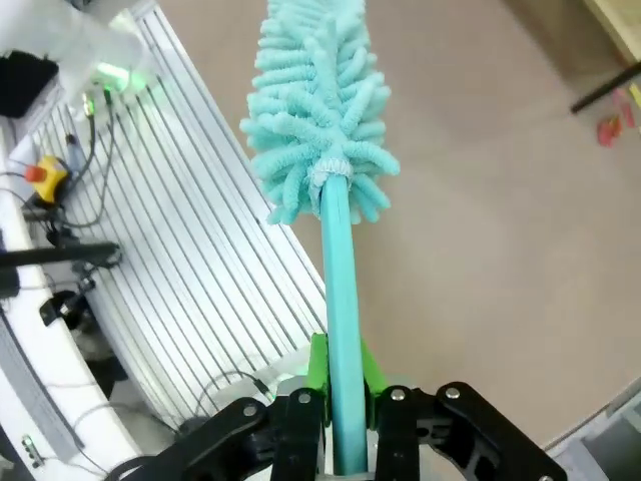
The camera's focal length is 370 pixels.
Of the two, the handle @ <338, 291> and pixel <301, 62>, which one is farther back? -> pixel <301, 62>
Of the two, pixel <258, 337> and pixel <554, 272>, which one is farther back? -> pixel <258, 337>
Of the two, pixel <165, 382> and pixel <563, 443>, which one is farther back? -> pixel <165, 382>
Of the two, pixel <435, 144> and pixel <26, 434>, which one is farther back? -> pixel <26, 434>
